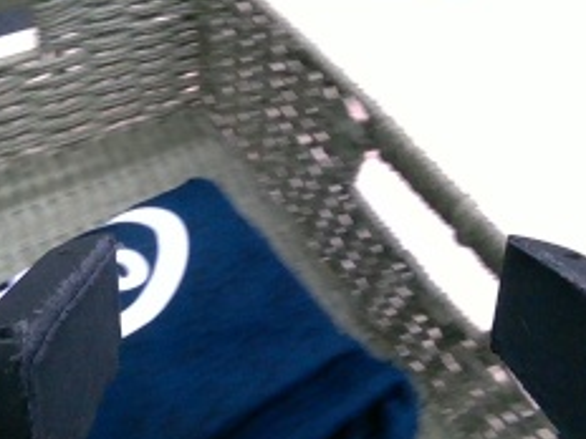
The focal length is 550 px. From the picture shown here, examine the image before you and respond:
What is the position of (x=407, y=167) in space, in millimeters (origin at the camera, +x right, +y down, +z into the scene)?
(41, -18, 199)

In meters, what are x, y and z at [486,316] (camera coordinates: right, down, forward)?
(0.103, 0.052, 0.298)

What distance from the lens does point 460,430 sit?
0.809 feet

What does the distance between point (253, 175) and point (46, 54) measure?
0.13m

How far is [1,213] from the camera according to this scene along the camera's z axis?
28.7 cm

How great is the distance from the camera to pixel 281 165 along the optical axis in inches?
11.46

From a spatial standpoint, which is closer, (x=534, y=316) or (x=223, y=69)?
(x=534, y=316)

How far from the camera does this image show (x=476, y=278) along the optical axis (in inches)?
12.31

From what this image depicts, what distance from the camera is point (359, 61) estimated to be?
0.42 m

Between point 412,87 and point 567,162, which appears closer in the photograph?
point 567,162

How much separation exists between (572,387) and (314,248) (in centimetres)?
21.3

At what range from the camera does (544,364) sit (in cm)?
9.2

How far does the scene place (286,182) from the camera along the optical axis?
0.29 metres

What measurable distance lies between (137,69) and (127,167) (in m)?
0.06

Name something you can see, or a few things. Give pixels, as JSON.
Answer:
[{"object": "garment", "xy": [231, 397]}]

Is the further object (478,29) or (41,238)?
(478,29)

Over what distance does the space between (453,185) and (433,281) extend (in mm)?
50

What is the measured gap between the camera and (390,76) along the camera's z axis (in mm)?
414
